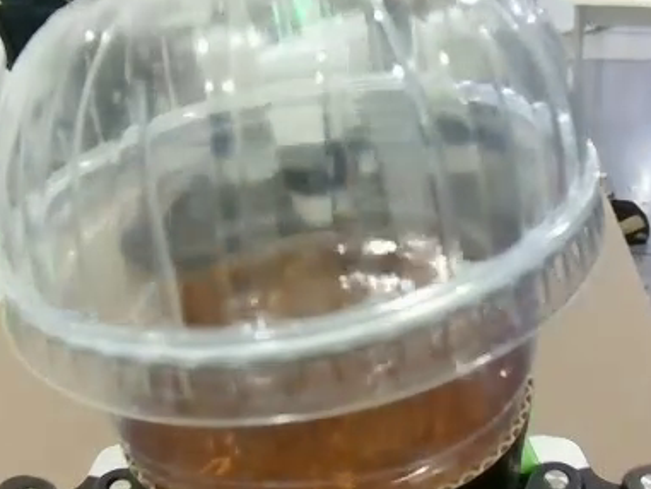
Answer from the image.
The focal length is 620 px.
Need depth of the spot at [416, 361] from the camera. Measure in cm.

approx. 7 centimeters

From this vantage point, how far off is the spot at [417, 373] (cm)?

approx. 7 centimeters

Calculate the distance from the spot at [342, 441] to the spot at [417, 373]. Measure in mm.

approx. 14 millimeters

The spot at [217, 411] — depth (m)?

approx. 0.07 meters

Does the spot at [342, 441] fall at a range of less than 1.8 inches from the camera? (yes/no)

no

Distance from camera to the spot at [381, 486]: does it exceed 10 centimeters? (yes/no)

no

